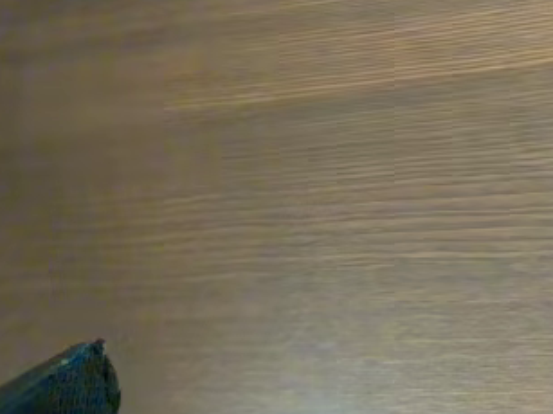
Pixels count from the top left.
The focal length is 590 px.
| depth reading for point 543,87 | 293 millimeters |
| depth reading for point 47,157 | 440 millimeters |
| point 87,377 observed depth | 97 millimeters |
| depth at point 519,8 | 296 millimeters |
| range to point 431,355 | 329 millimeters |
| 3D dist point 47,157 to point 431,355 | 292 millimeters |
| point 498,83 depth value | 303 millimeters |
